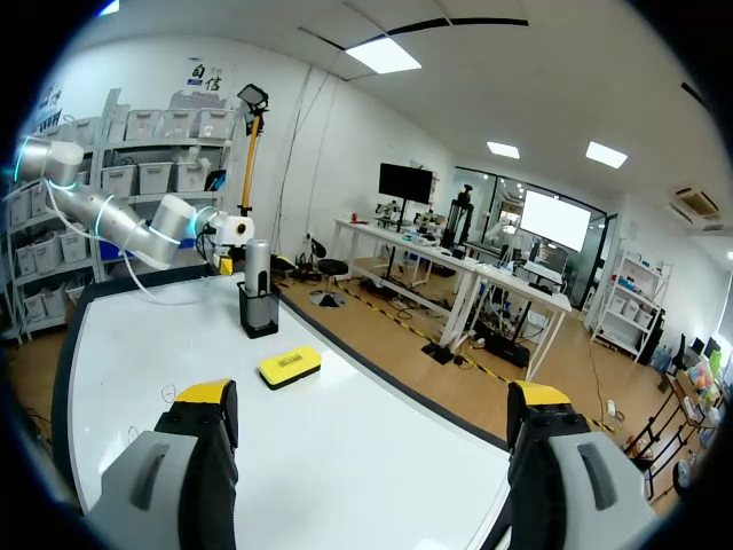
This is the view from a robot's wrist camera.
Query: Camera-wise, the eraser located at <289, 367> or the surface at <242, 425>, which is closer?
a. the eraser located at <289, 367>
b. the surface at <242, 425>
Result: b
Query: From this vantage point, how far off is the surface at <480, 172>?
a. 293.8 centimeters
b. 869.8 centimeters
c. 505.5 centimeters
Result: c
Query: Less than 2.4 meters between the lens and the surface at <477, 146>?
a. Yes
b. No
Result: b
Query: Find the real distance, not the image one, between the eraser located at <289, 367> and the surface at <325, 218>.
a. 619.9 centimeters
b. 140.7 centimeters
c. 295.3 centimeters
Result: c
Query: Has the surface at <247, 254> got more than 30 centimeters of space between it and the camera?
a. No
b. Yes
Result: b
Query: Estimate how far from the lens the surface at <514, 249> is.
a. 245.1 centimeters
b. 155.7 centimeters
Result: a
